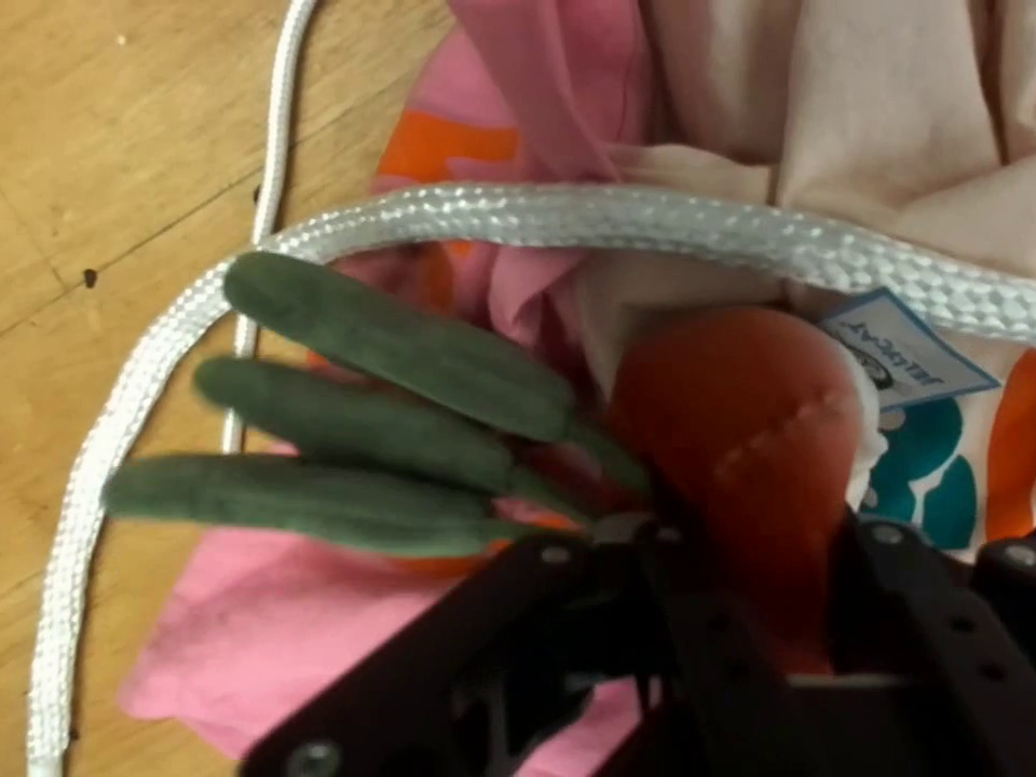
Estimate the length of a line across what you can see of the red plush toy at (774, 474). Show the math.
Physical span ≈ 3.4 cm
Endpoints: (699, 527), (861, 414)
Span in the image = √((861 - 699)² + (527 - 414)²) = 198 px
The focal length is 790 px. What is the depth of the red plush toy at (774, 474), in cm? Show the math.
Depth = focal length × physical span / span in the image = 790 × 3.4 / 198 = 13.6 cm
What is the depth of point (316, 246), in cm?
21.9
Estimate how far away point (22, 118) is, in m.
0.257
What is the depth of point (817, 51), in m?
0.156
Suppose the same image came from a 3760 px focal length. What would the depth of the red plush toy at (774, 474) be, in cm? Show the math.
Depth = focal length × physical span / span in the image = 3760 × 3.4 / 198 = 64.6 cm
